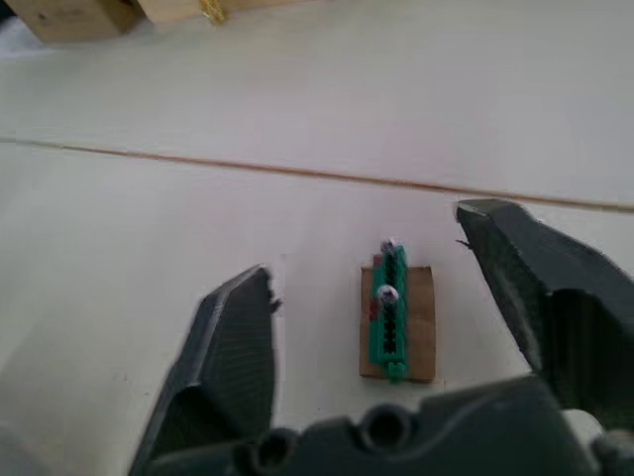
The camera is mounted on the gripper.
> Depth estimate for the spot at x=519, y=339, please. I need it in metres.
Approximately 0.07 m.
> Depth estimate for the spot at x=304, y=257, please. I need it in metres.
Approximately 0.15 m.
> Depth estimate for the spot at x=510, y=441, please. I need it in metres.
Approximately 0.05 m.
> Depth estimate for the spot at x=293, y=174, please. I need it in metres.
Approximately 0.18 m.
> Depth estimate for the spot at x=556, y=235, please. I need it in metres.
Approximately 0.07 m.
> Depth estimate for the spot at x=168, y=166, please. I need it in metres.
Approximately 0.22 m.
